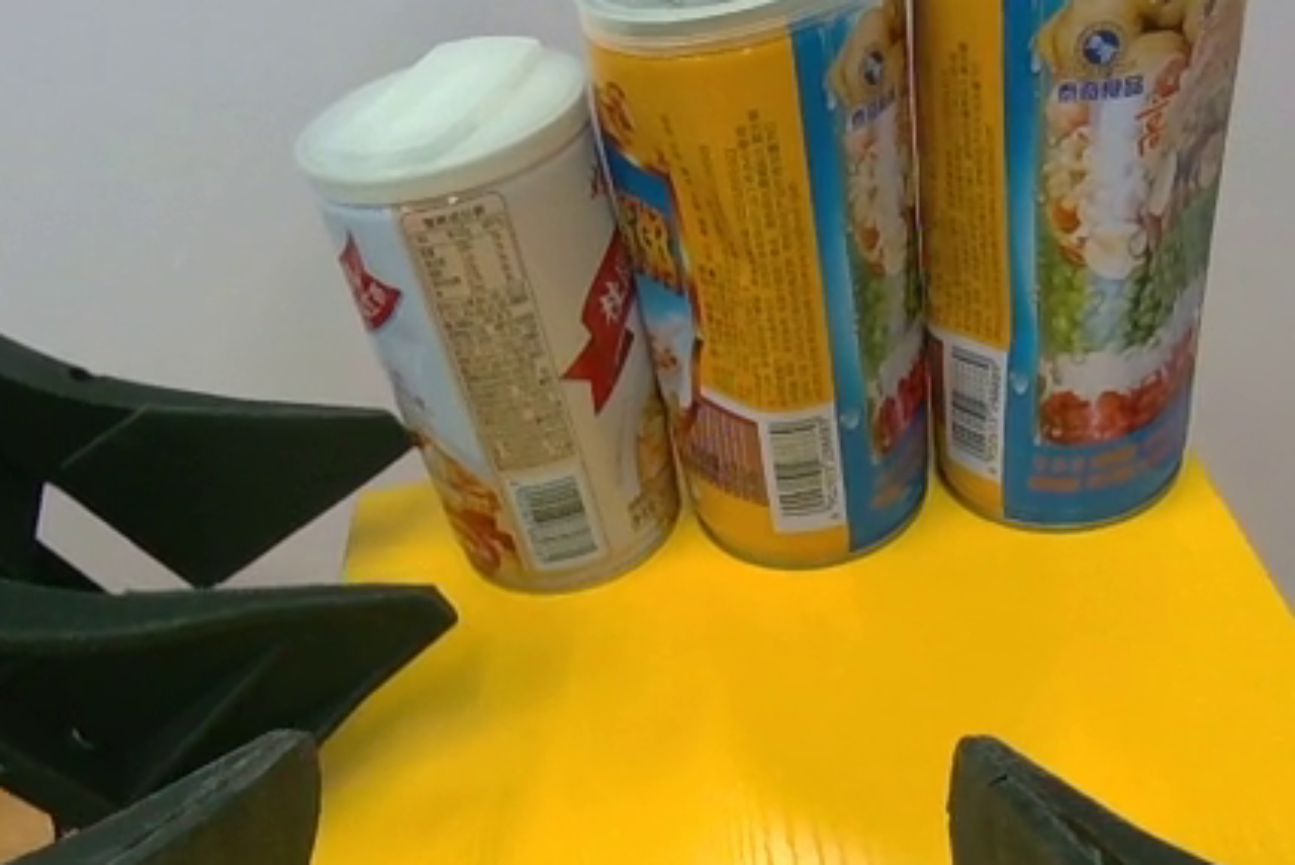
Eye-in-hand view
Length of the can at (456, 177) (longest side)? No need to be exact. around 131 millimeters
Tell me the distance from the viewpoint to the can at (456, 177). No need to be exact. around 241 millimeters
How wide do my fingers need to spread to hold the can at (456, 177)? No need to be exact. around 61 millimeters
